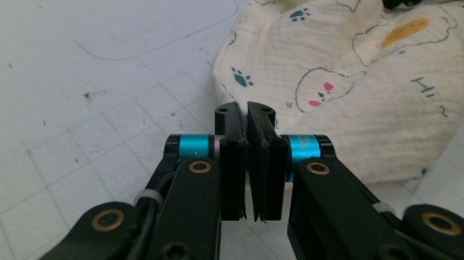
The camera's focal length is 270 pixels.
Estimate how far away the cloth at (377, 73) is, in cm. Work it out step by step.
Real size ≈ 16.0 cm
Opposite edges: (242, 13), (463, 112)
Apparent size = √((463 - 242)² + (112 - 13)²) = 242 px
Depth = focal length · real size / apparent size = 270 · 16.0 / 242 = 17.9 cm
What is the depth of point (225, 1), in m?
0.253
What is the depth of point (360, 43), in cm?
21.3
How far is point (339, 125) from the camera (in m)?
0.135
